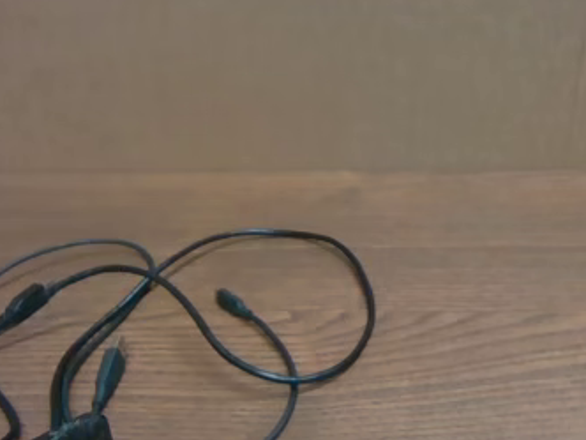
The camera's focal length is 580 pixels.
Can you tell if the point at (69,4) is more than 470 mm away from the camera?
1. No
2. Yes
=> 2
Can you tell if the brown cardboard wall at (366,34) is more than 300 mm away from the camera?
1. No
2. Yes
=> 2
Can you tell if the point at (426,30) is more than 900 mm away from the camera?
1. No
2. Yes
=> 1
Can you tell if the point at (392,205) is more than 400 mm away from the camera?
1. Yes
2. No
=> 1
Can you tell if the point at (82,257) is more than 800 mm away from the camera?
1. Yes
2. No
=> 2
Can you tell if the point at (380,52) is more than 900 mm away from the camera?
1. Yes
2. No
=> 2
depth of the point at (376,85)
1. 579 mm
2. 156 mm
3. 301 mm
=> 1
